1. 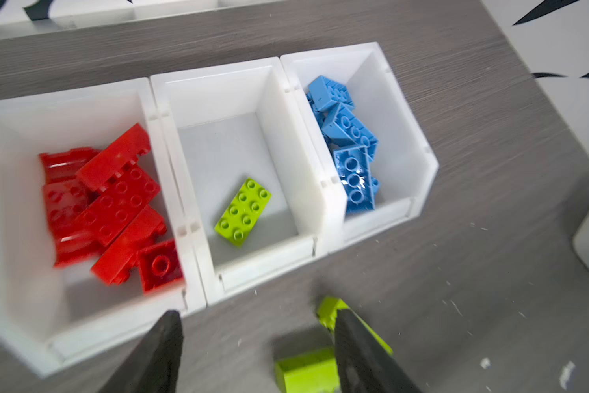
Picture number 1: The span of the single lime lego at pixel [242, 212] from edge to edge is thirty-one millimetres.
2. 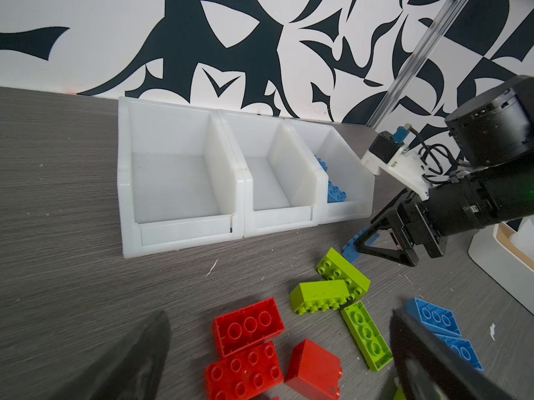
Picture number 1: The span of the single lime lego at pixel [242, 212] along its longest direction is sixty-two millimetres.
